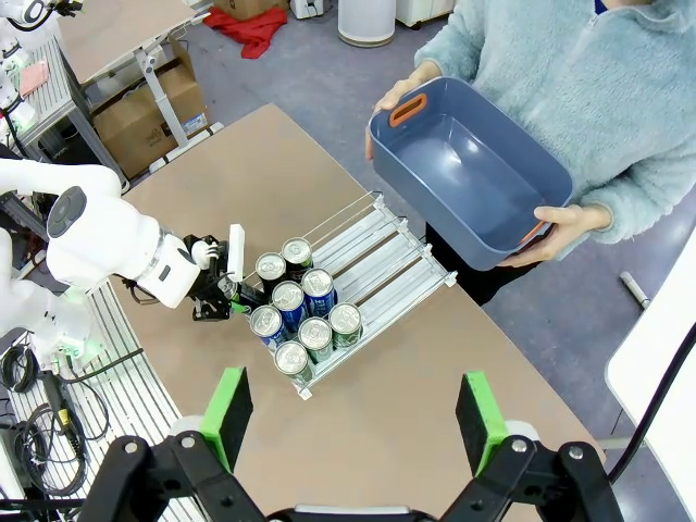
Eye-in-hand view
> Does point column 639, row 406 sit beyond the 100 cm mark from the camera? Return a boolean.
false
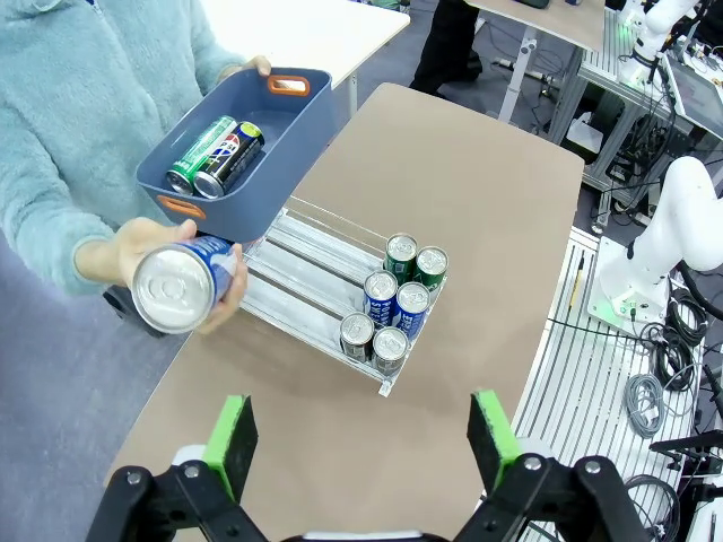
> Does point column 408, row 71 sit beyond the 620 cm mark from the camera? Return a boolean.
false
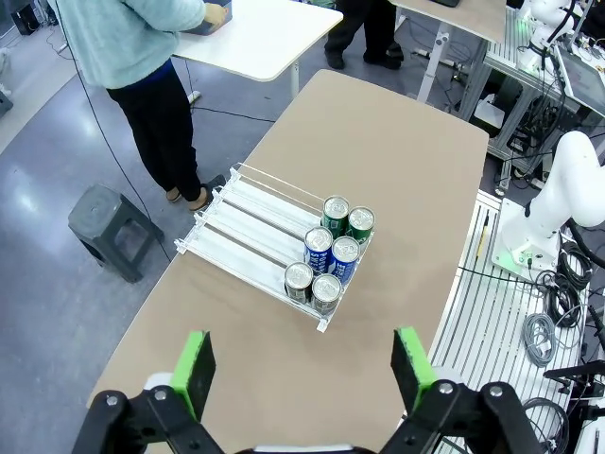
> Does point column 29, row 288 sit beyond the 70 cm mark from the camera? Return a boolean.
true
